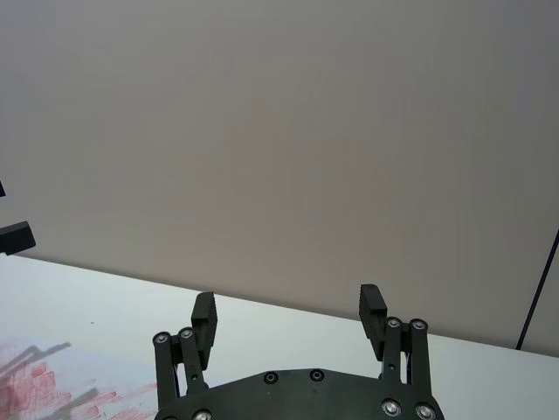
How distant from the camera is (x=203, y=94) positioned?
0.385 metres

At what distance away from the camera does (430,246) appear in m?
0.412

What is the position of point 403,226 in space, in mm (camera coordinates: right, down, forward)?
(146, 19, 408)

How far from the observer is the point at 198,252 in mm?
462

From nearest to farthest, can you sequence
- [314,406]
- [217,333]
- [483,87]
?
1. [314,406]
2. [483,87]
3. [217,333]

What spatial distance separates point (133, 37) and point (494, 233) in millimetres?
462

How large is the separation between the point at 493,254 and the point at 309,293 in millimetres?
229

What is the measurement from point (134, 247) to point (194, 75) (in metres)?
0.246

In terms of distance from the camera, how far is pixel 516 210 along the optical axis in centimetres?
38.1

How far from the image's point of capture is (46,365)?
1.113 feet

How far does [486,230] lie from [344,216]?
164 mm

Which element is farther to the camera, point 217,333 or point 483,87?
point 217,333

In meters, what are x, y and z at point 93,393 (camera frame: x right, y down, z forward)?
(-0.175, 0.170, 0.316)

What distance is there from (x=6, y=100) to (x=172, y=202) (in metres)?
0.248

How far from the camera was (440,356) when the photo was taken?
39.4cm

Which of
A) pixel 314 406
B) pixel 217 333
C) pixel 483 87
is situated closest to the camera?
pixel 314 406

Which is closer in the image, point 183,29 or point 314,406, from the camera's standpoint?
point 314,406

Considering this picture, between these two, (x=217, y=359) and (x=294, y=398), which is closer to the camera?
(x=294, y=398)

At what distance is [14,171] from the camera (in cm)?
46.5

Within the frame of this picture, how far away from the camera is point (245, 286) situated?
47.0cm

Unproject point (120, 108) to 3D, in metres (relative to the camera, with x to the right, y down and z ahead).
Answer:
(-0.189, -0.119, 0.402)

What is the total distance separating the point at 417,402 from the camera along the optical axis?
0.093 meters

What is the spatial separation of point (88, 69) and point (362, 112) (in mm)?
316
